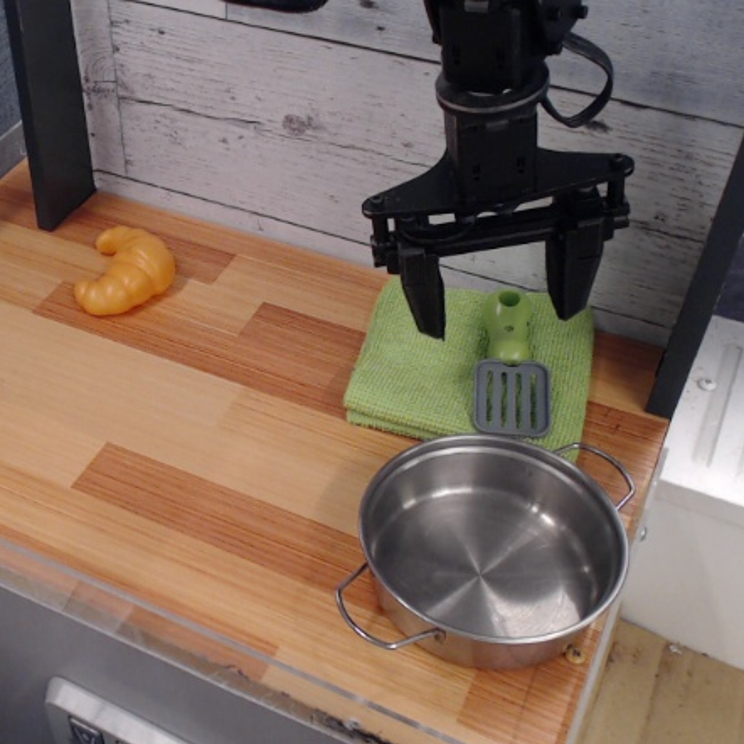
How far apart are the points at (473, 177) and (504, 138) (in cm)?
1.8
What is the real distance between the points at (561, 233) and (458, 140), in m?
0.062
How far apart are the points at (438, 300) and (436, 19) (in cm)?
11.2
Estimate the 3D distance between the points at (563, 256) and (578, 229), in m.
0.020
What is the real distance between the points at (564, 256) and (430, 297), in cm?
5.6
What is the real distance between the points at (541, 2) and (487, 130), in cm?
5.1
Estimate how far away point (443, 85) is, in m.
0.372
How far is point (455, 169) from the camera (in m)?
0.400
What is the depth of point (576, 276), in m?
0.414
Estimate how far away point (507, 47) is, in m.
0.345
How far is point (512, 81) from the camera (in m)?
0.353
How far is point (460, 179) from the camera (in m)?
0.388
